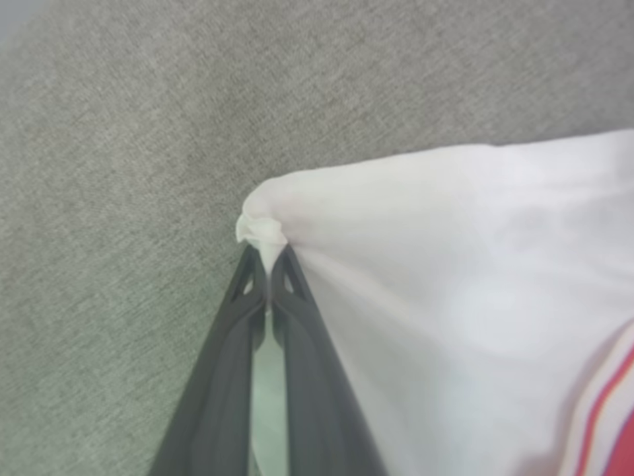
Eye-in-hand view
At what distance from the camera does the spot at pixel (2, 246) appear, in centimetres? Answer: 8.3cm
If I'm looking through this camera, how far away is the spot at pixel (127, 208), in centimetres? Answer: 8.4cm
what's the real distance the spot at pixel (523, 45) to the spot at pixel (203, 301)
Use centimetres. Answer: 11.0cm
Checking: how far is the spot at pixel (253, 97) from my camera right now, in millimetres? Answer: 87mm
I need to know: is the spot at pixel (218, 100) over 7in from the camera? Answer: no
